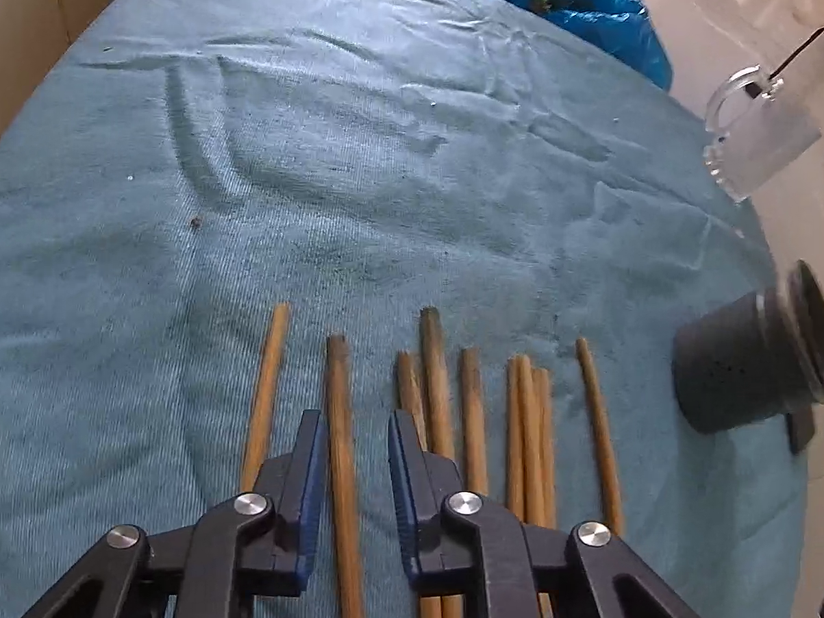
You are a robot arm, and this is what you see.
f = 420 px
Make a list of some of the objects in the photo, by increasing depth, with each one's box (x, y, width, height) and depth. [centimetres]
wooden chopstick: [240, 303, 50, 189]; 14.1 cm
wooden chopstick: [507, 357, 18, 165]; 15.0 cm
wooden chopstick: [460, 347, 28, 148]; 16.0 cm
wooden chopstick: [576, 336, 49, 201]; 16.5 cm
wooden chopstick: [533, 369, 25, 160]; 17.4 cm

